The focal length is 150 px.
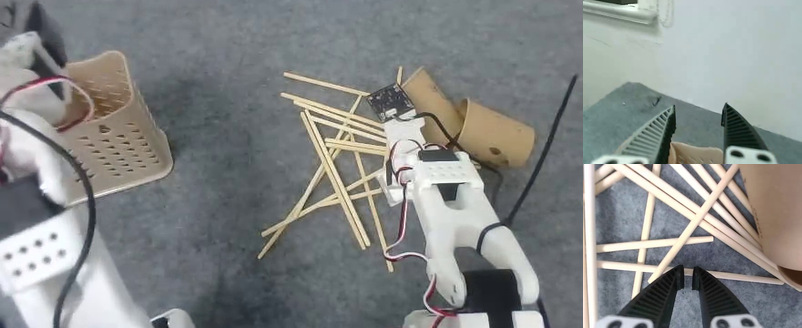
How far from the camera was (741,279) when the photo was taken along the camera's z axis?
0.133 metres

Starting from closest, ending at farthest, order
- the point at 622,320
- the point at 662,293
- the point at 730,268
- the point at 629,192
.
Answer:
the point at 622,320 < the point at 662,293 < the point at 629,192 < the point at 730,268

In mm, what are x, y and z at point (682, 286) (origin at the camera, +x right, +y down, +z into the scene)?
(-10, 31, 117)

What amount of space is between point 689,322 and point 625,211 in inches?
4.23

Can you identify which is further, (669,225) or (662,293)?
(669,225)

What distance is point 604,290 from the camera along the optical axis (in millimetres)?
125

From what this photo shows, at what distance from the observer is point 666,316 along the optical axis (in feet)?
0.287

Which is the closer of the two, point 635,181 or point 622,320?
point 622,320

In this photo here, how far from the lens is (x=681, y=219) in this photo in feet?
0.396

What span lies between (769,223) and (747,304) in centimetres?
8.6

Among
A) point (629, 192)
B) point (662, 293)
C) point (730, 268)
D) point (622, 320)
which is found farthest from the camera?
point (730, 268)

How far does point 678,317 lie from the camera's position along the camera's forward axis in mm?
136

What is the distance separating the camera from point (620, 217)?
0.380ft

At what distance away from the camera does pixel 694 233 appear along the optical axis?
0.410 feet

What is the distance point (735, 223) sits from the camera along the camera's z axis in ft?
0.398

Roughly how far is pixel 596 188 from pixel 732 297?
0.117 m

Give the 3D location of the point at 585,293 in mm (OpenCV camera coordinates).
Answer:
(-81, 35, 113)

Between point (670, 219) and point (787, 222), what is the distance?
7.8 centimetres

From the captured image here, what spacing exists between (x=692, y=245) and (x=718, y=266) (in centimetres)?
2.9

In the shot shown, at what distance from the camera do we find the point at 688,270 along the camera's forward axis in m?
0.128

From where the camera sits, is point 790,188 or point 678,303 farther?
point 678,303

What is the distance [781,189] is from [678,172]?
69mm

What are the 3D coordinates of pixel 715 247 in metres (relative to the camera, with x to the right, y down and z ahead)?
(0.017, 0.001, 0.129)
